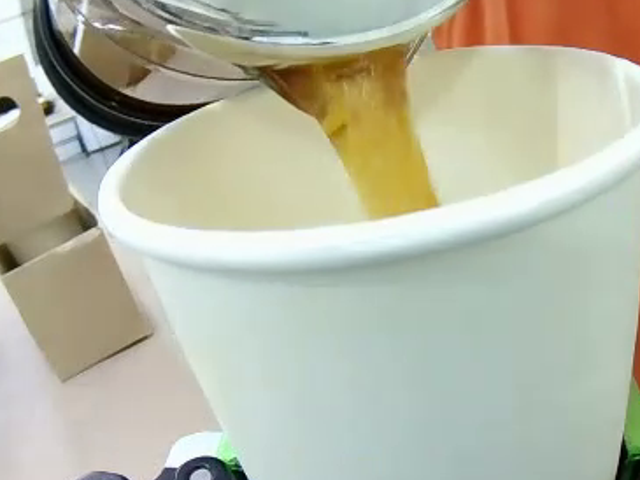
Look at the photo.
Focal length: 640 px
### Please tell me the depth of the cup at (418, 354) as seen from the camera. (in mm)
approximately 69mm

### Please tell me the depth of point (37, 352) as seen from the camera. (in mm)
approximately 490mm

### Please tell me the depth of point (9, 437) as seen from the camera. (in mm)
approximately 387mm

